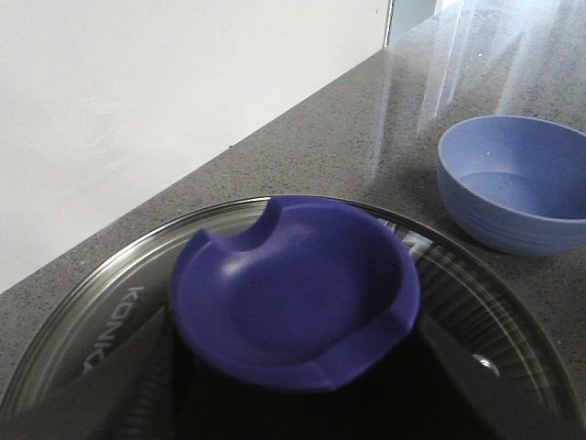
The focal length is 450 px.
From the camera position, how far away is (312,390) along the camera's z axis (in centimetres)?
8.7

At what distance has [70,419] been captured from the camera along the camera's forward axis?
6.4cm

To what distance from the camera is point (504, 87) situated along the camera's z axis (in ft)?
2.021

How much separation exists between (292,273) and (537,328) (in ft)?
0.315

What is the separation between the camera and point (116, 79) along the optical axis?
348 millimetres

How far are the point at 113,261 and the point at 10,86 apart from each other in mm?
187

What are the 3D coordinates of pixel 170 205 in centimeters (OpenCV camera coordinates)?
(-11.4, 0.4, 42.0)

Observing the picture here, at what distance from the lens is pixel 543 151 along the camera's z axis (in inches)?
17.06

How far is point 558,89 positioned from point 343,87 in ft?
0.947

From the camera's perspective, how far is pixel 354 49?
0.637 meters

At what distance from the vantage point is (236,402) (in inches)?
4.42

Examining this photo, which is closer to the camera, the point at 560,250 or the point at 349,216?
the point at 349,216

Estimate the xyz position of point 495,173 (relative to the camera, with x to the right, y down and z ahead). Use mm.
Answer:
(197, -27, 444)

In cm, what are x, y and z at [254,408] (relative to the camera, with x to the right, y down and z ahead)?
(-1.0, 5.1, 11.3)

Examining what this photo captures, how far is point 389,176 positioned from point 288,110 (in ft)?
0.551

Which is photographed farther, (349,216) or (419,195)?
(419,195)

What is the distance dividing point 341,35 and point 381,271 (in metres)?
0.537

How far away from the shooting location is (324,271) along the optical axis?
11.5 cm

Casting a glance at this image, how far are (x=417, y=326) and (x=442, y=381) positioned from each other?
16 millimetres

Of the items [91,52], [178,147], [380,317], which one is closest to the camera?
[380,317]

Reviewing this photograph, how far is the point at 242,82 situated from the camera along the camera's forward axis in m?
0.469

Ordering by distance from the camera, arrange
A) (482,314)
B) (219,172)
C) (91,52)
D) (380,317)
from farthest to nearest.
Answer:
(219,172) > (91,52) > (482,314) > (380,317)

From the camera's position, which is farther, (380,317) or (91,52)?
(91,52)
